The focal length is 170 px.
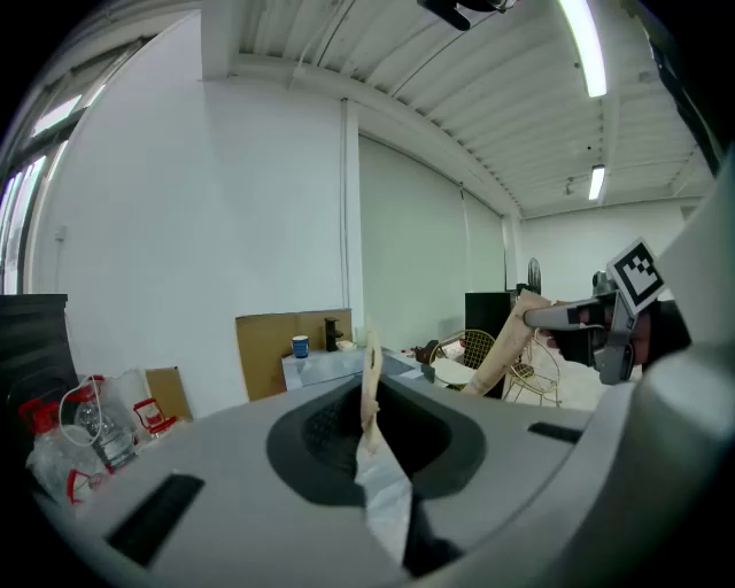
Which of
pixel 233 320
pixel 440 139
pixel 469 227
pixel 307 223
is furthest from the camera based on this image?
pixel 469 227

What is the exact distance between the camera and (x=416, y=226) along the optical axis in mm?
1553

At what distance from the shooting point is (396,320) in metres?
1.395

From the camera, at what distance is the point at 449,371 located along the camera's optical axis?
47.02 inches

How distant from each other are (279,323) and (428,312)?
1309 millimetres

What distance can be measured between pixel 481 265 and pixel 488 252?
438 mm

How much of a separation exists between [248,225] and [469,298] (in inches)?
66.77

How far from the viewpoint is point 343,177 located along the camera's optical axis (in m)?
0.992

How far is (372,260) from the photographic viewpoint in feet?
4.199

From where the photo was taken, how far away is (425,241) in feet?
5.300

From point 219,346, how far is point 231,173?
2.917 ft

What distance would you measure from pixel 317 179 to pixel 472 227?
223.0cm

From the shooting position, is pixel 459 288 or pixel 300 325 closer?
pixel 300 325

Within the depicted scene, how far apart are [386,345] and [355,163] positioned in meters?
1.354

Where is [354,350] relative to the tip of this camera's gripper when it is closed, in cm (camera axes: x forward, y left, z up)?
(72.9, 7.9, -23.3)

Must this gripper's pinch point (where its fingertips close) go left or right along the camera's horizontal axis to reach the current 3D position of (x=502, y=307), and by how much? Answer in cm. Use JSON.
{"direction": "right", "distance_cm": 105.5}

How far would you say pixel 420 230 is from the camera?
5.209 ft

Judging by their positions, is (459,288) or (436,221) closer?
(436,221)

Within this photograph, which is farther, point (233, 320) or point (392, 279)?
point (392, 279)

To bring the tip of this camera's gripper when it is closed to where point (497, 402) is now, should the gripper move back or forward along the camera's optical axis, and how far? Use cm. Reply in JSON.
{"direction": "back", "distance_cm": 5.0}

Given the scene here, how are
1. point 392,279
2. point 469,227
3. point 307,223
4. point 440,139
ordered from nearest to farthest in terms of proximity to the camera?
point 307,223, point 392,279, point 440,139, point 469,227

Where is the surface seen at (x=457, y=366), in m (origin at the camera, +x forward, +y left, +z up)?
(1.249, -0.720, -0.594)

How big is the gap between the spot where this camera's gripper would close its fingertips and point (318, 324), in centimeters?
84.8

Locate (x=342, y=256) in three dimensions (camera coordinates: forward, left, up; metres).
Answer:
(1.007, 0.153, 0.220)

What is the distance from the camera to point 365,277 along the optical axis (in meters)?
1.245

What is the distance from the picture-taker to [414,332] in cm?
150.3

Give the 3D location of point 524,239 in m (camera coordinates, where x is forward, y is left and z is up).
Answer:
(3.274, -3.794, 1.325)
